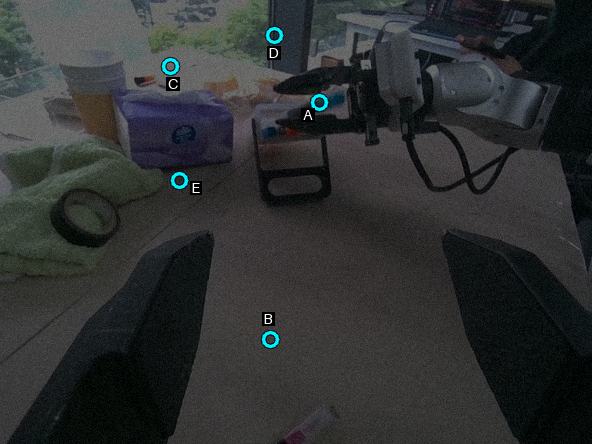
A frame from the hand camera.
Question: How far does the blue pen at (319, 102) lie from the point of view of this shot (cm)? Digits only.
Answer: 33.6

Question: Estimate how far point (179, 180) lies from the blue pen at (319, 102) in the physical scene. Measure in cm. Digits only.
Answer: 17.7

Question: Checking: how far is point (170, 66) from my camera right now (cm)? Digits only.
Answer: 61.5

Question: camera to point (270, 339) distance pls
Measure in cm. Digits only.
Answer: 25.9

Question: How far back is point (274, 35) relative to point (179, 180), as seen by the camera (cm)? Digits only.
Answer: 52.9

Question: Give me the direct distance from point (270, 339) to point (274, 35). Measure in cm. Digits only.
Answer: 88.3

